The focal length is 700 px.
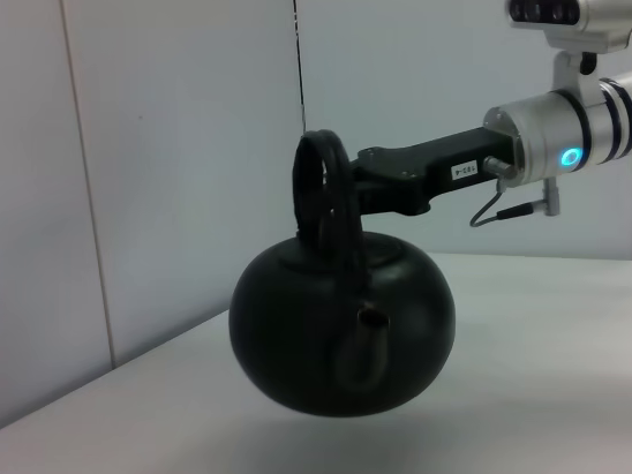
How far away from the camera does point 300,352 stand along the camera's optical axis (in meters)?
0.360

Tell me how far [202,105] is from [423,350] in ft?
1.492

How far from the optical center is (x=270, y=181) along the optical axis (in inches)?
33.92

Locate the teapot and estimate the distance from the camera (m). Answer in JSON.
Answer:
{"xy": [337, 323], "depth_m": 0.355}

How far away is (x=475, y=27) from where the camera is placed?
826 millimetres

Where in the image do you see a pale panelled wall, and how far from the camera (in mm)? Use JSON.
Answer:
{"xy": [164, 128], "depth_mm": 684}

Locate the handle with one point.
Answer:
(320, 192)

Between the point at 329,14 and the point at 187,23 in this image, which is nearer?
the point at 187,23

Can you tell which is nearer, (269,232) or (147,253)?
(147,253)

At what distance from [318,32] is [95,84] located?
0.380 m

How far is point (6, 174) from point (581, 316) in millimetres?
496

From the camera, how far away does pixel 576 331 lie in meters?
0.601

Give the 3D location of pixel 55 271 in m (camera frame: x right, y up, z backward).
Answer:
(-0.212, -0.028, -0.570)

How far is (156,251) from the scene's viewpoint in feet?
2.222

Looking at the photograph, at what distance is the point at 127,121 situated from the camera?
2.099ft

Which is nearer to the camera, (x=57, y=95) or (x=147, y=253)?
(x=57, y=95)

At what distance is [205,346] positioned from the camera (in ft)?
2.112

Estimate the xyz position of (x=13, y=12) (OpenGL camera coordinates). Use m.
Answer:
(-0.229, 0.171, -0.530)

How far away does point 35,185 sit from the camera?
55.1 cm

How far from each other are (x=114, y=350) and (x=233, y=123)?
0.957 feet
